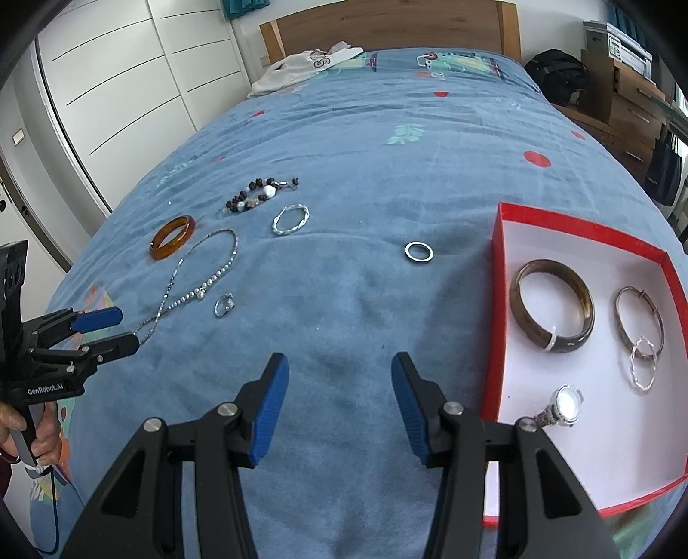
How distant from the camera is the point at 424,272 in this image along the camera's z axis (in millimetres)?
178

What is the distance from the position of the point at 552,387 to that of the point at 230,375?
208 mm

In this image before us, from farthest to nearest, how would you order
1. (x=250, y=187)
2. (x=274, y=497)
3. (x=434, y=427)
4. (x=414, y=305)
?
(x=250, y=187) > (x=414, y=305) > (x=274, y=497) > (x=434, y=427)

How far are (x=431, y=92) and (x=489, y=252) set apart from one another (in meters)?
0.59

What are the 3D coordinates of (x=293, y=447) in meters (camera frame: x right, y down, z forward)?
(-0.026, 0.087, 0.126)

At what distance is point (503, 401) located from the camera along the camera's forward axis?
11.8 cm

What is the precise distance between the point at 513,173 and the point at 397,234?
7.32 inches

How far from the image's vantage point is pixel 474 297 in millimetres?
158

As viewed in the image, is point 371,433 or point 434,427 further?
point 371,433

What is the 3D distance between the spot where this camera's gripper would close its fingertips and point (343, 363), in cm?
2.2

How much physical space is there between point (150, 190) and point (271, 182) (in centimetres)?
43.1

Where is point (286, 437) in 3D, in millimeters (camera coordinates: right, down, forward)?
(-30, 83, 130)

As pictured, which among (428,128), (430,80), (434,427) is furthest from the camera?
(430,80)

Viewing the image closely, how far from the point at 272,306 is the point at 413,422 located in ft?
0.44

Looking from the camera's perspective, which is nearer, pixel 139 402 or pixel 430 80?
pixel 139 402

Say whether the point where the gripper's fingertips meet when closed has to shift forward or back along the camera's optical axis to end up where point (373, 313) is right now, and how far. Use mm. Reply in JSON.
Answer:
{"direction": "forward", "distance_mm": 37}

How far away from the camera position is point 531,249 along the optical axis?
0.17 metres

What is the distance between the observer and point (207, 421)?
67 mm

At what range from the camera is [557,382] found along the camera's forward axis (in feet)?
0.37

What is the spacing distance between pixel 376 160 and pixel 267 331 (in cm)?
23.9

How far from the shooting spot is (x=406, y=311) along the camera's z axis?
0.16 meters

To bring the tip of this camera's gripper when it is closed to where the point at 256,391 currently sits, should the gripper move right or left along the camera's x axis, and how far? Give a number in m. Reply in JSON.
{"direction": "left", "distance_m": 0.031}

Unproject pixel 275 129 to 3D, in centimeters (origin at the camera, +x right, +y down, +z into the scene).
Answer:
(-13.5, -33.2, 46.5)

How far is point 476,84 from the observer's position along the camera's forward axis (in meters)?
0.59

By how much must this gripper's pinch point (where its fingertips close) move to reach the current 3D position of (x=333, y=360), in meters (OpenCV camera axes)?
(-0.005, 0.005, 0.024)

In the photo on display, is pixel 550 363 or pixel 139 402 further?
pixel 139 402

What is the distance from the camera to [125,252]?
31.3cm
